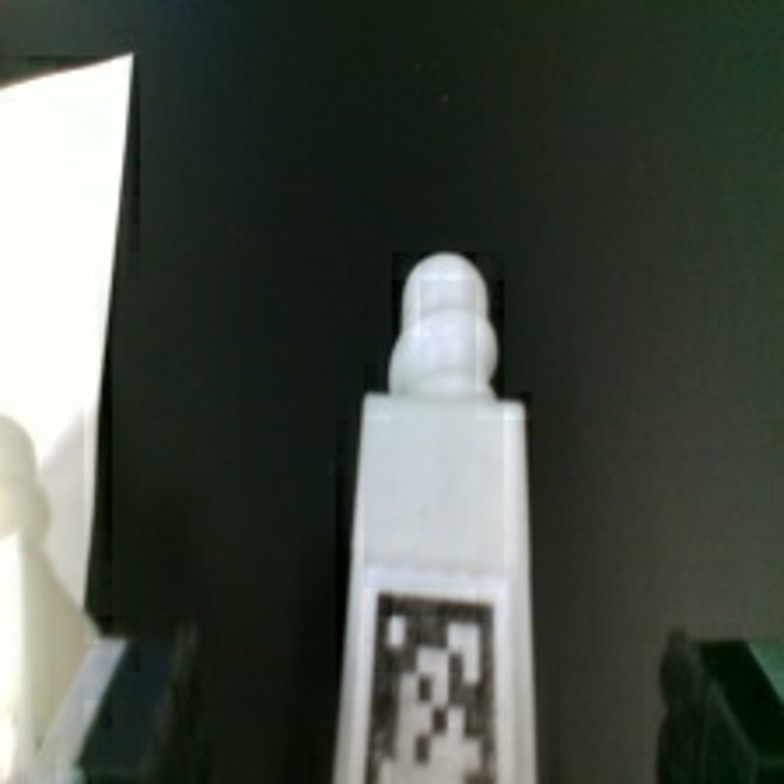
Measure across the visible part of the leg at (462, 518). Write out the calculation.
True size ≈ 2.9 cm
Opposite edges: (355, 518), (526, 518)
Apparent size = 526 − 355 = 171 px
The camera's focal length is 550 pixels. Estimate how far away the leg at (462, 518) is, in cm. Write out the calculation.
Distance = focal length × true size / apparent size = 550 × 2.9 / 171 = 9.3 cm
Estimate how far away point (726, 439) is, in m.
0.133
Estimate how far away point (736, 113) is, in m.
0.170
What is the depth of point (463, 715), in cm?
8.3
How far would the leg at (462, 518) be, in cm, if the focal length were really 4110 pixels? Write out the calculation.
Distance = focal length × true size / apparent size = 4110 × 2.9 / 171 = 69.7 cm
